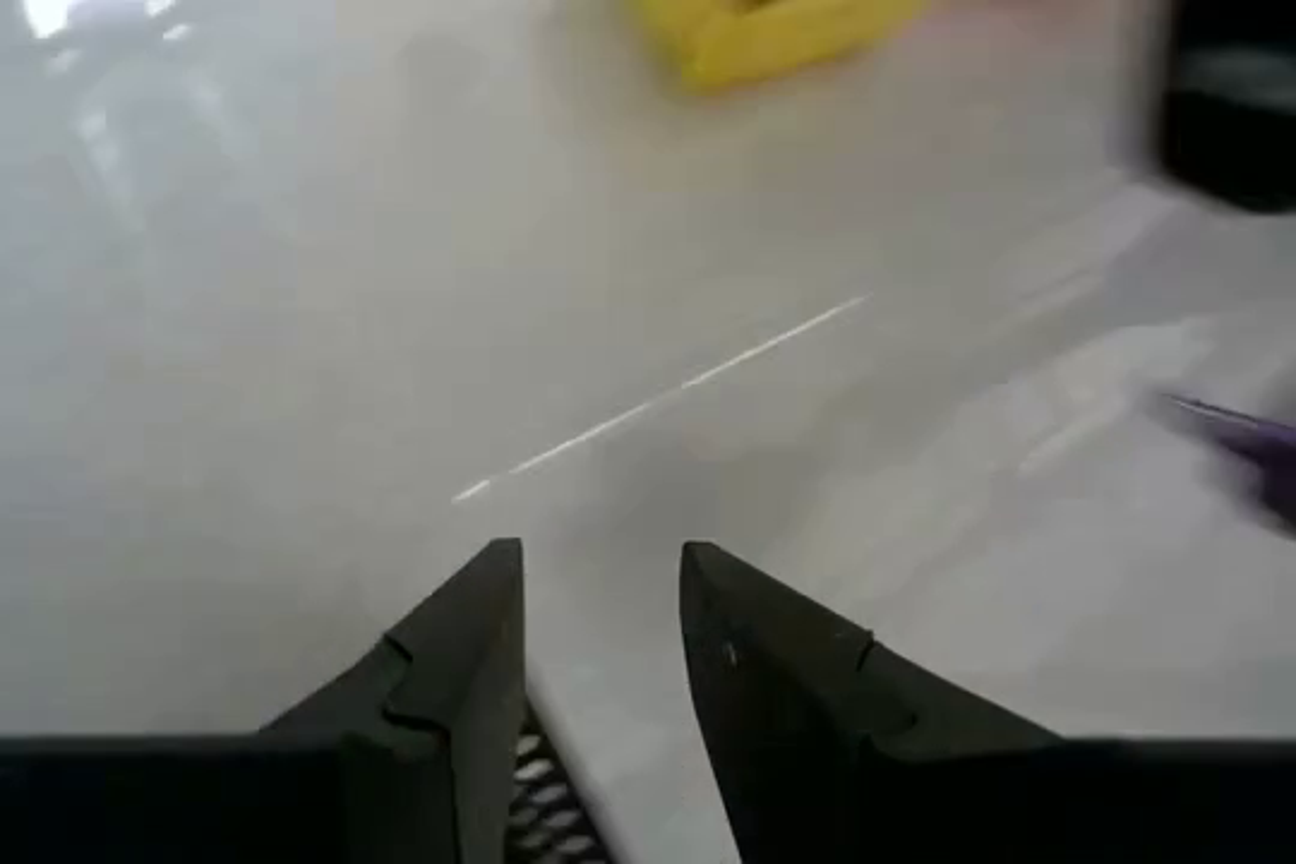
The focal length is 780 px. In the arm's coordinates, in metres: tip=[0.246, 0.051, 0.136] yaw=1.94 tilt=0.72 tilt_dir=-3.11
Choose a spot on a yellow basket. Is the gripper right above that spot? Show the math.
Yellow basket: pixel (738, 39)
Where the gripper would land: (439, 646)
Offset right in the image ≈ 0.107 m
Offset up in the image ≈ 0.236 m
Image right, in the arm's axes = (cos(yaw), sin(yaw)) = (cos(1.94), sin(1.94)) = (-0.361, 0.933)
Image up, in the arm's axes = (-sin(yaw), cos(yaw)) = (-0.933, -0.361)
Move = offset right × image right + offset up × image up = 0.107 × (-0.361, 0.933) + 0.236 × (-0.933, -0.361) = (-0.259, 0.015) m
New position = tip + move = (0.246, 0.051) + (-0.259, 0.015) = (-0.013, 0.066) m
Length of the move = √((-0.259)² + 0.015²) = 0.259 m
Lined up (within 0.02 m)? 0.259 ≥ 0.02, so no
